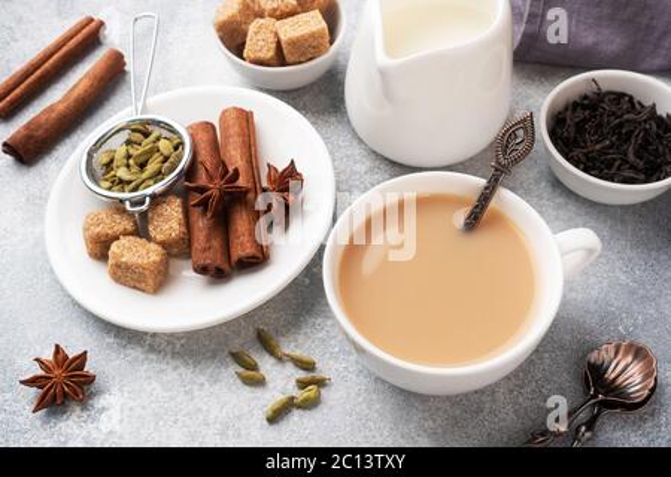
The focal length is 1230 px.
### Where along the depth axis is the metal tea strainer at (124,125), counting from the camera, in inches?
25.3

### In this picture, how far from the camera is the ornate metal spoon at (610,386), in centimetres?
57.1

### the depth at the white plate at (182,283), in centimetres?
60.7

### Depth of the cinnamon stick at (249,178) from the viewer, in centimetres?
63.3

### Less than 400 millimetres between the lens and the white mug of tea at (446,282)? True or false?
false

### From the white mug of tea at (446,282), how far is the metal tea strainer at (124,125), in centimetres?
19.4

